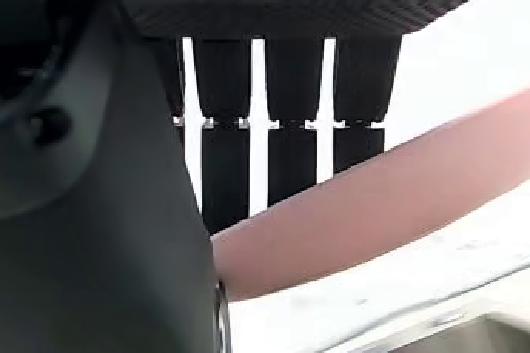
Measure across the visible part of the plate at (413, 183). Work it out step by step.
Physical size: about 1.9 cm
Endpoints: (396, 146), (435, 229)
Size in the image = sqrt((435 - 396)^2 + (229 - 146)^2) = 92 px
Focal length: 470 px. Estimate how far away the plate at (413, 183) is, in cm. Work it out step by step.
Depth = focal length * physical size / size in the image = 470 * 1.9 / 92 = 9.7 cm
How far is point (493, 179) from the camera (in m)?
0.094
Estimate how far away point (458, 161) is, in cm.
9.1
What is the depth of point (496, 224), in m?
0.506
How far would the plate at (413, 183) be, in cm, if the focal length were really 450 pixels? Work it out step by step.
Depth = focal length * physical size / size in the image = 450 * 1.9 / 92 = 9.3 cm
